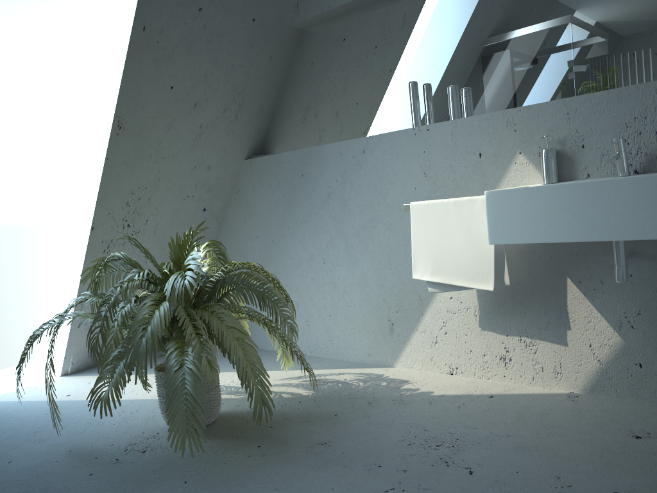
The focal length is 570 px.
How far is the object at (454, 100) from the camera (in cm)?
266.3
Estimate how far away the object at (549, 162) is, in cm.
232.1
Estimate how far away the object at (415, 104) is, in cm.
280.0
